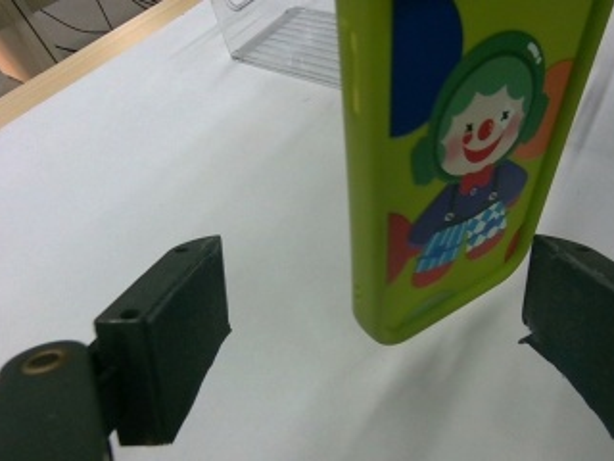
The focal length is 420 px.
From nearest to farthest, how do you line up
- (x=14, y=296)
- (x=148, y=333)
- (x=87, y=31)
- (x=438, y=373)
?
(x=148, y=333) < (x=438, y=373) < (x=14, y=296) < (x=87, y=31)

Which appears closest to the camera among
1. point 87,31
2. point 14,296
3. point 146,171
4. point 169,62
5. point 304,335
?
point 304,335

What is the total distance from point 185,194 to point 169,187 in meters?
0.01

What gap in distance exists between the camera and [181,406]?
77 millimetres

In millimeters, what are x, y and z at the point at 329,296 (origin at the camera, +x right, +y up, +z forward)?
(11, -32, 204)

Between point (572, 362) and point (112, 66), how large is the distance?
16.23 inches

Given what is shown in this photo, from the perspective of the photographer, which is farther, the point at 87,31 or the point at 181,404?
the point at 87,31

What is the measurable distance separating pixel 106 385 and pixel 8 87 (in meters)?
2.04

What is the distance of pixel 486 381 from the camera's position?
0.17m

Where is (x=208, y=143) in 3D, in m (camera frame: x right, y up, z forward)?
(-0.067, 0.060, 0.293)

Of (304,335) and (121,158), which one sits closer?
(304,335)

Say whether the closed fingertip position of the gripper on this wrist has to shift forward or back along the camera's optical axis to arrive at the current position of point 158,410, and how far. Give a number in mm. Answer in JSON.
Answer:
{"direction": "back", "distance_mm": 42}

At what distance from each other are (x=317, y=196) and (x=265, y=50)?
0.571 feet

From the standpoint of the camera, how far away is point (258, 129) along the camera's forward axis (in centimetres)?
29.3

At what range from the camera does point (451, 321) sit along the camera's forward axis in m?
0.18

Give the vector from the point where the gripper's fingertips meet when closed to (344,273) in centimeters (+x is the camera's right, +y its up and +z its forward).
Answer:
(0.0, -1.4, 9.8)

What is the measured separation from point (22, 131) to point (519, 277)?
0.36 meters

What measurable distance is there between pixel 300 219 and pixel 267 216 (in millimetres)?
20

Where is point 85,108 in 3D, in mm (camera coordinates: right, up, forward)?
(-174, 96, 344)

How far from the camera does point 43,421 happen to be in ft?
0.17

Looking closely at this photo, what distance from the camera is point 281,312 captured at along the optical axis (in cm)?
20.3

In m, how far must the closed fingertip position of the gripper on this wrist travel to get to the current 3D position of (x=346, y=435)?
0.09

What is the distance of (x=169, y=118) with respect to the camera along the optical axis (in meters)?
0.32

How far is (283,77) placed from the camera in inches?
12.89

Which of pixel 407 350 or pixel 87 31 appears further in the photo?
pixel 87 31

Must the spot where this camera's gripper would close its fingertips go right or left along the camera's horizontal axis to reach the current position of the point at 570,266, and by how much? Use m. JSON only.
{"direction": "right", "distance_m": 0.033}

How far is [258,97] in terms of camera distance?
0.32 metres
